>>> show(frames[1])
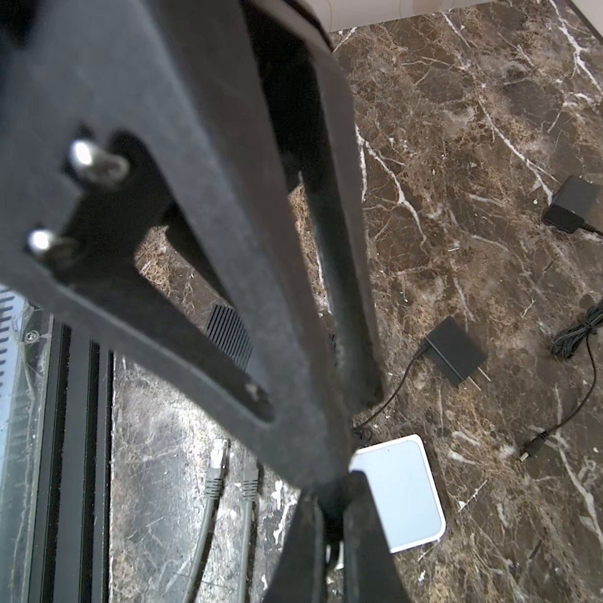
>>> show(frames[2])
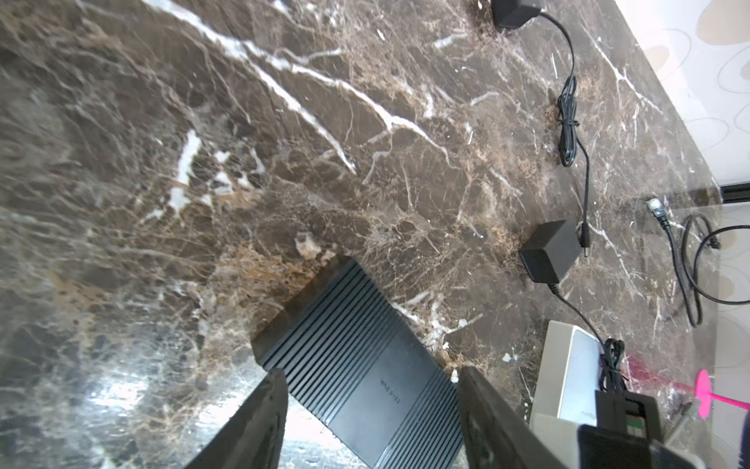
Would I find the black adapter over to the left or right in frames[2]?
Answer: Right
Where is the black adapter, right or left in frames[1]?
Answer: Right
